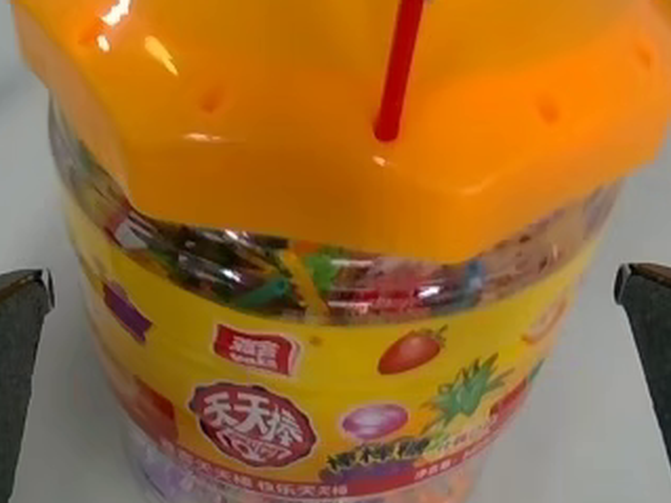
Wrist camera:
In this photo, of pixel 76,72 and pixel 198,421, the one closer to the camera is pixel 76,72.
The depth of pixel 501,34 is 145 mm.
Relative to the camera, pixel 242,341 sits at a depth of 177 mm.
Between pixel 566,142 and pixel 495,205, the distance is 17 mm.
Pixel 24,285 sits 93 mm from the camera.
